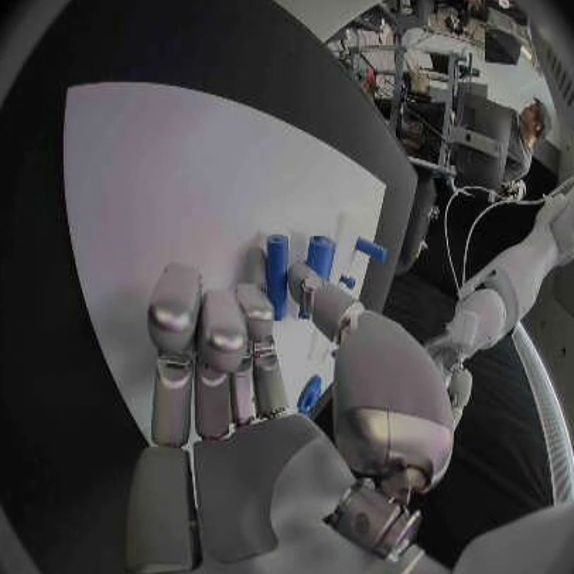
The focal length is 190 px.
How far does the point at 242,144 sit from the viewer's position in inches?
3.86

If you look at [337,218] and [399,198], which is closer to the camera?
[337,218]

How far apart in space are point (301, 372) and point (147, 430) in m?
0.203

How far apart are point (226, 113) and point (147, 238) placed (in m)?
0.066

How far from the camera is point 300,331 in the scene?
0.705 ft

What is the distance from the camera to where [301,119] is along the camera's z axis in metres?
0.122

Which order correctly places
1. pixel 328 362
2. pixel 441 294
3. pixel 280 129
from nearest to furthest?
pixel 280 129
pixel 328 362
pixel 441 294

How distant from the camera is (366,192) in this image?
9.12 inches

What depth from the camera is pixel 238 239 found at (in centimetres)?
11.8

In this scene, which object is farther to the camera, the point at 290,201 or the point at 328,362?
the point at 328,362

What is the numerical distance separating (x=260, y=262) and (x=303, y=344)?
0.125 m

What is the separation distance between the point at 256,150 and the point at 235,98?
0.029 meters

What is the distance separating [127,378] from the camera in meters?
0.085

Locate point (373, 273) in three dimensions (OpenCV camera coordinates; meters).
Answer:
(0.196, -0.026, 0.404)

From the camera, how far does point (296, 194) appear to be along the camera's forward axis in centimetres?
14.1

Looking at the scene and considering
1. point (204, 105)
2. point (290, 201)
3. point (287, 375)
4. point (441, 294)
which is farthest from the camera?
point (441, 294)

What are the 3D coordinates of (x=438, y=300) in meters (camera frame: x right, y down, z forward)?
(2.379, 0.123, 2.408)

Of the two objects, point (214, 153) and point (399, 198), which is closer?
point (214, 153)

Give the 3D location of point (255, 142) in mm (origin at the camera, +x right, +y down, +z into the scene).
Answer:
(-19, -71, 103)

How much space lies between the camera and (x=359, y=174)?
0.203m

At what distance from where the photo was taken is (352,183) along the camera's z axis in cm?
19.7

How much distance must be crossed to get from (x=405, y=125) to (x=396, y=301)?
153.3cm

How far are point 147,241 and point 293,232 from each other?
0.348 feet
